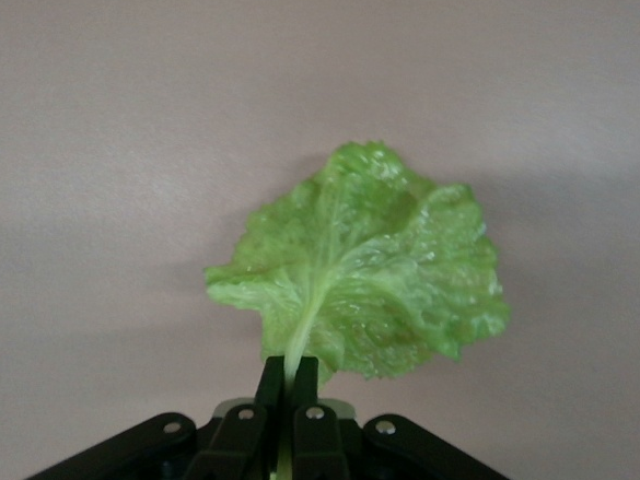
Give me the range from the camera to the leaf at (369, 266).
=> It's roughly 198 mm from the lens.
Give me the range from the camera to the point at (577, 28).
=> It's roughly 229 mm from the lens.
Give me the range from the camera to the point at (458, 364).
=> It's roughly 247 mm from the lens.
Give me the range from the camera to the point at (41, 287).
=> It's roughly 241 mm from the lens.
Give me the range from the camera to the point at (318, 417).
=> It's roughly 117 mm from the lens.
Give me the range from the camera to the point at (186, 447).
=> It's roughly 107 mm from the lens.
